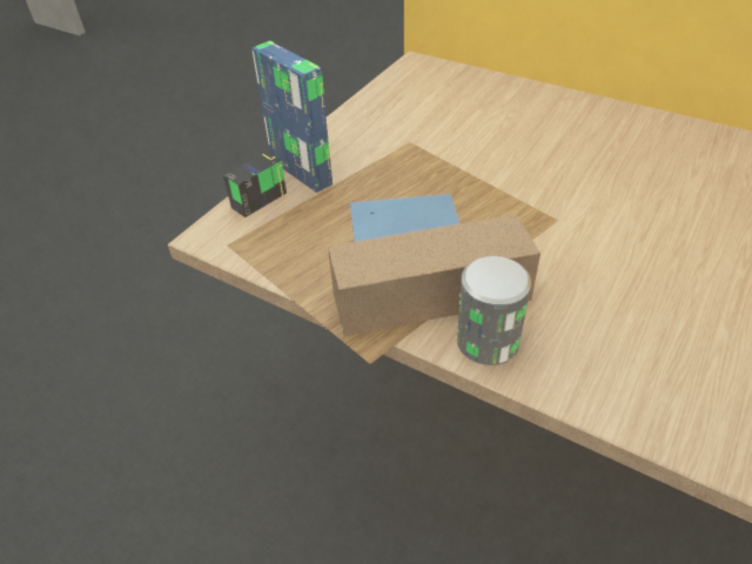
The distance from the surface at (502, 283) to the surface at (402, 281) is 4.6 inches.
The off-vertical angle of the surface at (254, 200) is 0 deg.
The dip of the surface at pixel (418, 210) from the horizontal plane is 0 deg.
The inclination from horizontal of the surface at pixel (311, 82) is 90 deg.
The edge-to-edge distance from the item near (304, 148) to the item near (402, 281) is 8.7 inches.
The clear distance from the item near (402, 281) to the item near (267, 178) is 8.4 inches.
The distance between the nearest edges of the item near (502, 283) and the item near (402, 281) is 0.6 inches.
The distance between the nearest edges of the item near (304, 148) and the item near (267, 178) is 1.3 inches.
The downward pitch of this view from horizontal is 45 deg.
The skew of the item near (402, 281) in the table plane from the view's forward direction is 79 deg.
